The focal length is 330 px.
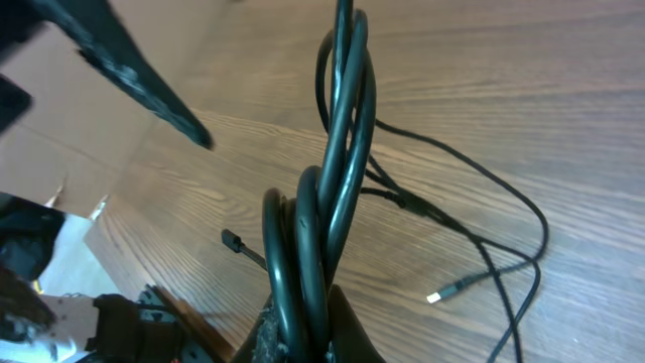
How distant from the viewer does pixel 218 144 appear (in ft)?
2.316

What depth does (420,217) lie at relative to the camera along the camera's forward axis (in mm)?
395

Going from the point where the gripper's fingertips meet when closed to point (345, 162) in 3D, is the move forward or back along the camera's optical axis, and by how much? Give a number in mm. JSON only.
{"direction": "back", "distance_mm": 20}

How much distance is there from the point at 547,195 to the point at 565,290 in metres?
0.095

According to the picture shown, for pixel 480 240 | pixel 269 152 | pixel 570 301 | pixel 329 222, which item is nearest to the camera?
pixel 329 222

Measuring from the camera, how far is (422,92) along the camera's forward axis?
1.555 feet

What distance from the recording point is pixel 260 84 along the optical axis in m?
0.718

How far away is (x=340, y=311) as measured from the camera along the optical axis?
7.5 centimetres

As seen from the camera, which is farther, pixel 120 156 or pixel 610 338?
pixel 120 156

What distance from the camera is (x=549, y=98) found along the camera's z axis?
0.375 meters

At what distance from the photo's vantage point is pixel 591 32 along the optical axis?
382 millimetres

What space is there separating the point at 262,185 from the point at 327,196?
1.673ft

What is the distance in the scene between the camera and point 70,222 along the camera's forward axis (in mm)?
2892

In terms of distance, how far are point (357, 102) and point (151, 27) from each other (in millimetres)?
1016

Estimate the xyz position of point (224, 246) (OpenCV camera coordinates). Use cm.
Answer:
(-16.2, 11.3, 55.5)

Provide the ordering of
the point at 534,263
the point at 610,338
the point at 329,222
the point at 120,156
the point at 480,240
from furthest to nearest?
the point at 120,156 → the point at 480,240 → the point at 534,263 → the point at 610,338 → the point at 329,222

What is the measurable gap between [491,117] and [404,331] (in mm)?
274

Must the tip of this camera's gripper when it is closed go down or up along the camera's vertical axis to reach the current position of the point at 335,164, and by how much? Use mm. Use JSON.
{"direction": "up", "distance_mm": 38}

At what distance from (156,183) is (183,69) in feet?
1.308

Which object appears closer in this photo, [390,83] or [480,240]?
[480,240]

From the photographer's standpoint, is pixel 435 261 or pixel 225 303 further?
pixel 225 303

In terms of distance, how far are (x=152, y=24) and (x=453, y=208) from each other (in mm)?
920

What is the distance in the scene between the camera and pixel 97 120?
838 mm

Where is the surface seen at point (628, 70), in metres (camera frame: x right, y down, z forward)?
(0.327, -0.116, 0.344)

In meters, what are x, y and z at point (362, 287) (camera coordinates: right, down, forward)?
(0.052, 0.131, 0.396)

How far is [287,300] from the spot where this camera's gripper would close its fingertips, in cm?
3.2

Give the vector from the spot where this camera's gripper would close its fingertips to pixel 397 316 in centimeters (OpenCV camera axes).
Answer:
(8.7, 11.6, 26.6)
